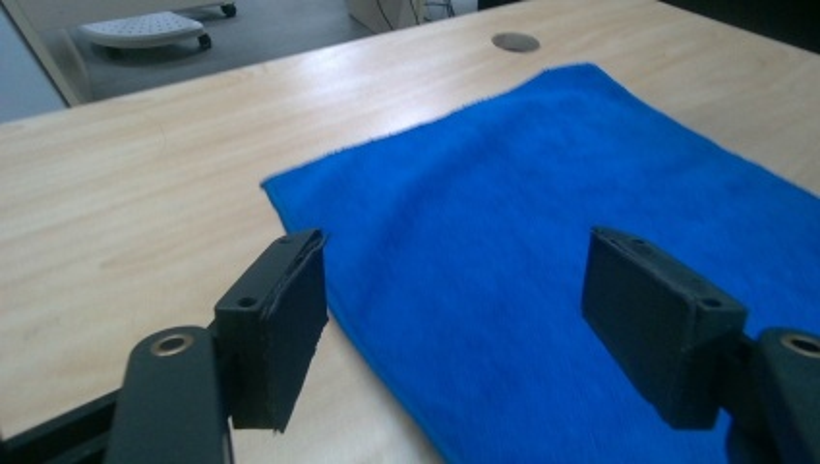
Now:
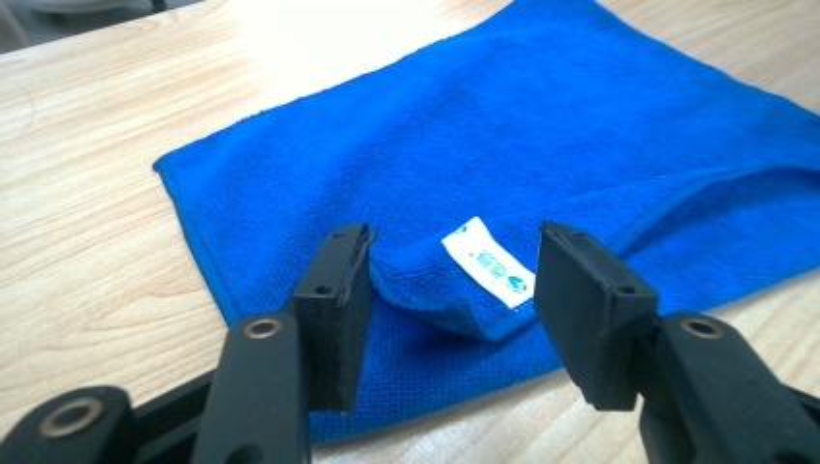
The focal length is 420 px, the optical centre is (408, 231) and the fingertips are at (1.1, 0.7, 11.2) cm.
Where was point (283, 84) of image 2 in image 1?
[356, 128]
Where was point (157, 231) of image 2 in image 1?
[269, 233]
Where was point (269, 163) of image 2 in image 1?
[351, 188]
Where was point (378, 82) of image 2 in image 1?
[432, 131]
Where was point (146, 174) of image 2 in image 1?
[255, 191]
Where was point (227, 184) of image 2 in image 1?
[320, 202]
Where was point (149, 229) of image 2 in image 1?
[263, 231]
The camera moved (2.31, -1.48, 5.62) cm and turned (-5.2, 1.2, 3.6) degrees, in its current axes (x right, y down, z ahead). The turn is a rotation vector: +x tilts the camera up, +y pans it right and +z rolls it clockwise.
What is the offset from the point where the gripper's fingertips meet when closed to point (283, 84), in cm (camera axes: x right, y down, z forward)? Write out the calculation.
Same point in image 1: (356, 128)
Lens distortion: small
Corrected for the turn = (356, 128) rotated by (5.2, -1.2, -3.6) degrees = (338, 90)
Shift in x = 338 − 283 = 55 px
Pixels from centre = 338 − 408 = -70 px
Depth = (focal length × move right − pixels from centre × move ahead) ÷ shift = (420 × 2.31 − (-70) × 5.62) ÷ 55 = (970.2 − (-393.4)) ÷ 55 = 1363.6 ÷ 55 = 24.8 cm
Right of the camera = (x − centre x) × depth ÷ focal length = (283 − 408) × 24.8 ÷ 420 = -7.4 cm
Down from the camera = (y − centre y) × depth ÷ focal length = (84 − 231) × 24.8 ÷ 420 = -8.7 cm
From the fingertips = (right, down, depth) − fingertips = (-7.4, -8.7, 24.8) − (1.1, 0.7, 11.2) = (-8.5, -9.4, 13.6) cm
Is that point where the fingertips would close? no
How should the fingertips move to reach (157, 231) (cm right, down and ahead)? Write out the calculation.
Same point in image 1: (269, 233)
Lens distortion: small
Corrected for the turn = (269, 233) rotated by (5.2, -1.2, -3.6) degrees = (258, 204)
Shift in x = 258 − 157 = 101 px
Pixels from centre = 258 − 408 = -150 px
Depth = (focal length × move right − pixels from centre × move ahead) ÷ shift = (420 × 2.31 − (-150) × 5.62) ÷ 101 = (970.2 − (-843)) ÷ 101 = 1813.2 ÷ 101 = 18.0 cm
Right of the camera = (x − centre x) × depth ÷ focal length = (157 − 408) × 18.0 ÷ 420 = -10.8 cm
Down from the camera = (y − centre y) × depth ÷ focal length = (231 − 231) × 18.0 ÷ 420 = 0.0 cm
From the fingertips = (right, down, depth) − fingertips = (-10.8, 0.0, 18.0) − (1.1, 0.7, 11.2) = (-11.9, -0.7, 6.8) cm
Is that point where the fingertips would close? no
